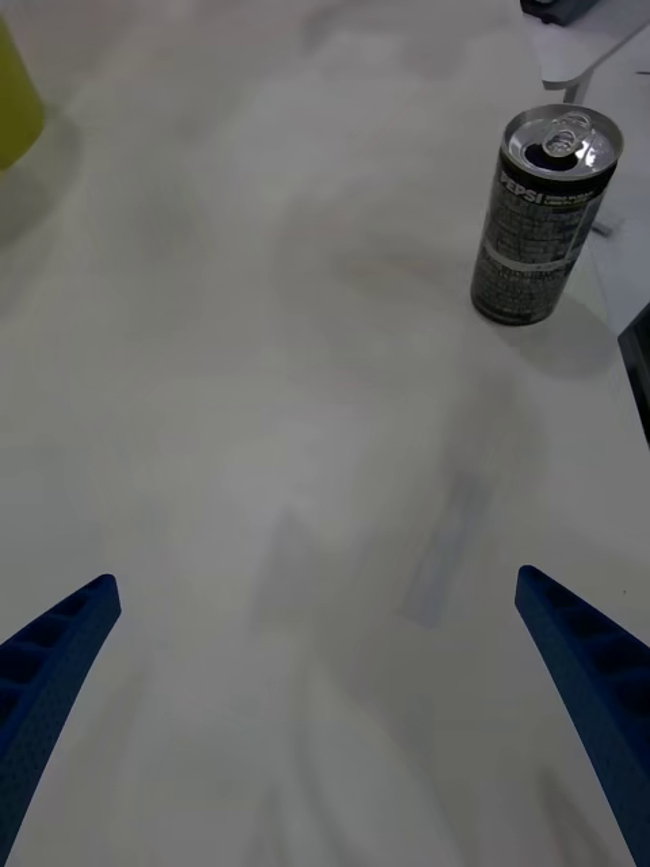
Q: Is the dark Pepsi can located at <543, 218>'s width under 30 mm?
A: No
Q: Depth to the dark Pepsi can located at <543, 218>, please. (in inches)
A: 9.7 in
